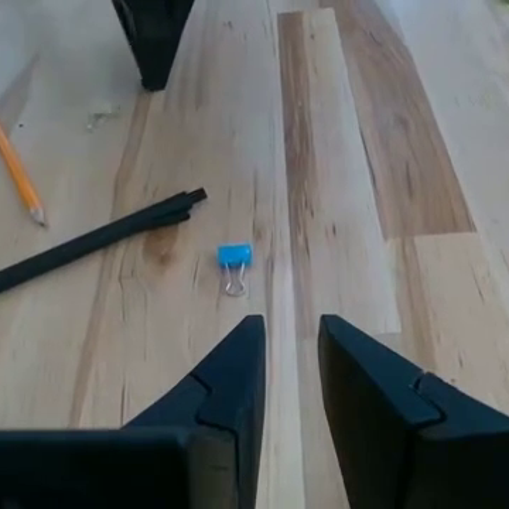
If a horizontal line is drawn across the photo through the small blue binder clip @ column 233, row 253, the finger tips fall below it.
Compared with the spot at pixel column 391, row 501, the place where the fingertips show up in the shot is higher.
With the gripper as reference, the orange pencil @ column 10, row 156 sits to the left.
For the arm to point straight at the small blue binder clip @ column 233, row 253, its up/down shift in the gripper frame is 2.0 centimetres down.
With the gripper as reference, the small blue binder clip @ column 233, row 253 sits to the left.
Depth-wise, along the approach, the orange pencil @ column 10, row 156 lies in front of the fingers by 19.3 centimetres.
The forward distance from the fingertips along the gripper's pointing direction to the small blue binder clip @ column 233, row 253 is 11.0 centimetres.
